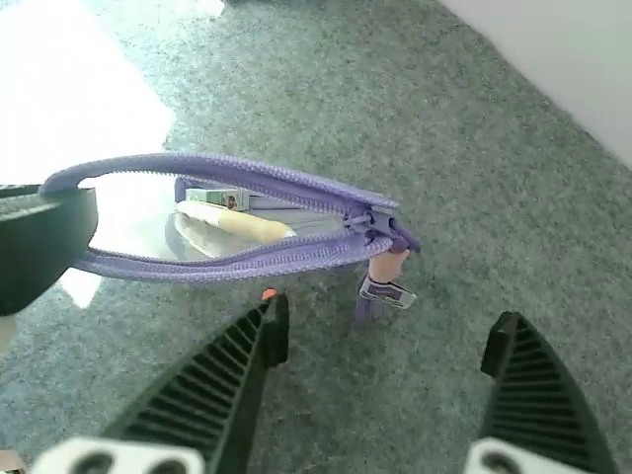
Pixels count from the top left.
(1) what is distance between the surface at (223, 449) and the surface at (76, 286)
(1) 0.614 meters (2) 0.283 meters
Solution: 2
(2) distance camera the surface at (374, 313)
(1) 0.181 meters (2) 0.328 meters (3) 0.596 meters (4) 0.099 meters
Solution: 2
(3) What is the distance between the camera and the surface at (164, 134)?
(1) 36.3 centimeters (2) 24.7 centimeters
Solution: 1
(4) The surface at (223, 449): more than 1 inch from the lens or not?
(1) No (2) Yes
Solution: 2
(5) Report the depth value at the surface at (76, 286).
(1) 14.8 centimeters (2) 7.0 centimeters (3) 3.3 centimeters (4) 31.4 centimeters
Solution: 4
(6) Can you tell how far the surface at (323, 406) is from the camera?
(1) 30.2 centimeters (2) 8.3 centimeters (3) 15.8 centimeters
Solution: 1
